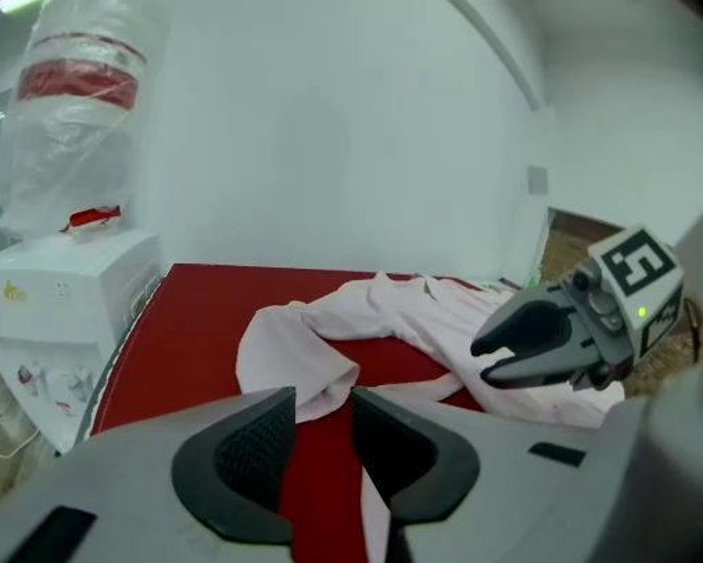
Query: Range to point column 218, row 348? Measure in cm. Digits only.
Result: 20.7
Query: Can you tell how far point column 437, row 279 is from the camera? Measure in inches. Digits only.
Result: 36.8
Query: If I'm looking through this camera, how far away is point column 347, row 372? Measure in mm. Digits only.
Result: 205
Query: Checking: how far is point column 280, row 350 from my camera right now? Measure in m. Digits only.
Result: 0.210
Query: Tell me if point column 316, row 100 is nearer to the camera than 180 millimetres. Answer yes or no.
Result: No
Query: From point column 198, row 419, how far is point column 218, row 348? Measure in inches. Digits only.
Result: 6.9
